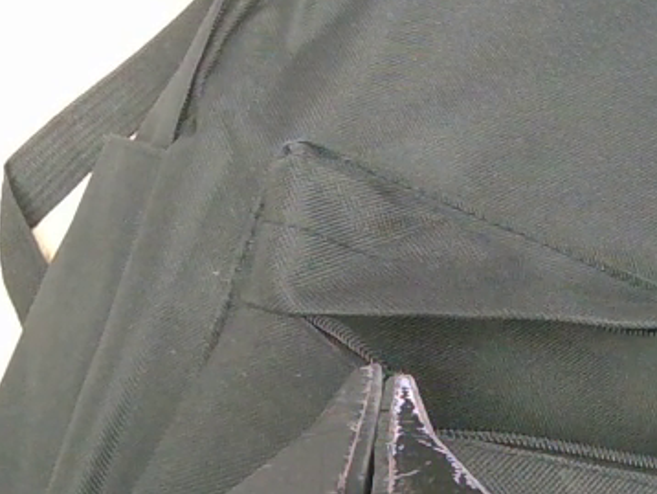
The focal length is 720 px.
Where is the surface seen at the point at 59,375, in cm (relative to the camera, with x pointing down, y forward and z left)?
(4.3, 25.0, 8.9)

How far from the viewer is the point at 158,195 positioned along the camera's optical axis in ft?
0.815

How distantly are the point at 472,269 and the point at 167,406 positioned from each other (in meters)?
0.104

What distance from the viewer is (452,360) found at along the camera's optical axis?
8.47 inches

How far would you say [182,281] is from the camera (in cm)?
23.6

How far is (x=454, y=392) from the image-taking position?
21.6 cm

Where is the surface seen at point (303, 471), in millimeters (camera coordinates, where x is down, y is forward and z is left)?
(29, 92, 3)

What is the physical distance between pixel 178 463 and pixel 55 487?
0.042 metres

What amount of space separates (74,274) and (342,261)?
0.099m

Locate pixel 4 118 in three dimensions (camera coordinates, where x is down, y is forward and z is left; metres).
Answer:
(-0.052, 0.309, 0.130)

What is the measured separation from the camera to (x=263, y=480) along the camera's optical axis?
90mm

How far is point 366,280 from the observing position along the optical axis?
0.216m

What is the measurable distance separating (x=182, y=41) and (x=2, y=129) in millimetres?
84

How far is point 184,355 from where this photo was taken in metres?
0.231

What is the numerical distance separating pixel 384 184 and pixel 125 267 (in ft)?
0.298

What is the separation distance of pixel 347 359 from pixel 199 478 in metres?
0.058

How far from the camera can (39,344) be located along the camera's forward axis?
25.6cm

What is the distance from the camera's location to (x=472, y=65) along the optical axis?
236 millimetres
